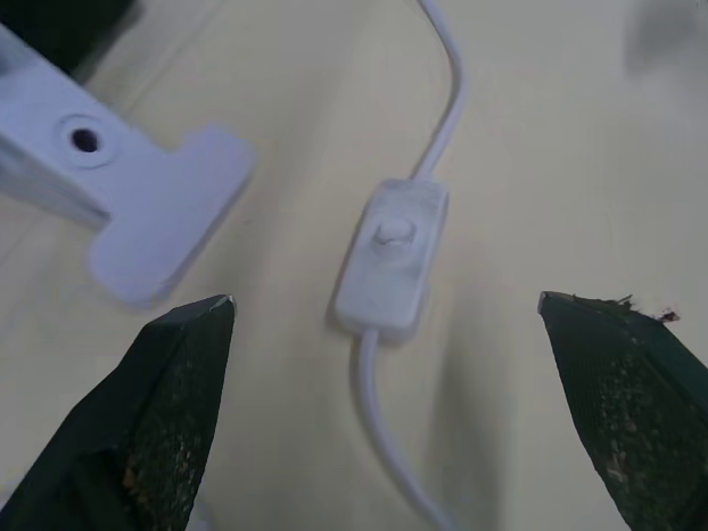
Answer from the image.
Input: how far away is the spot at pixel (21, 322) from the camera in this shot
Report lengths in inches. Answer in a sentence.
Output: Judging by eye, the spot at pixel (21, 322) is 5.7 inches from the camera.
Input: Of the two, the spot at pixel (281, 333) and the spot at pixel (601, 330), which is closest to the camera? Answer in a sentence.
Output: Comparing the spot at pixel (281, 333) with the spot at pixel (601, 330), the nearer to the camera is the spot at pixel (601, 330).
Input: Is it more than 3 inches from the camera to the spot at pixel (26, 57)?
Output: Yes.
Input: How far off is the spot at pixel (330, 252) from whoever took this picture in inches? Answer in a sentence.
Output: Relative to the camera, the spot at pixel (330, 252) sits at a depth of 6.3 inches.
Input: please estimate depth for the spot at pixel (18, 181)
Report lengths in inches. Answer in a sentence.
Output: The distance from the camera to the spot at pixel (18, 181) comes out to 6.3 inches.
